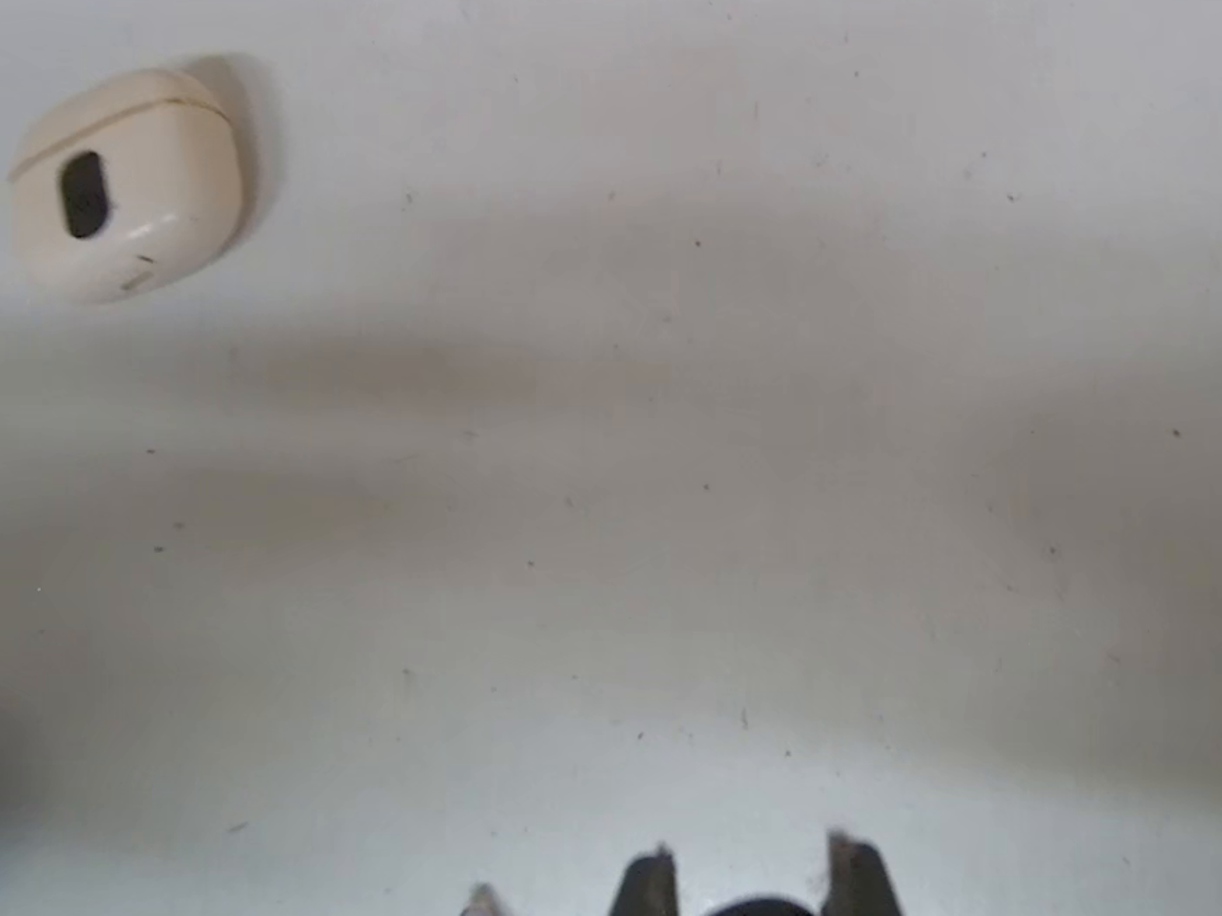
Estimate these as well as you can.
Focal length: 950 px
**Before the grasp: does the white charging case seen at (121, 187) fit within a 3cm grip aperture?**
no

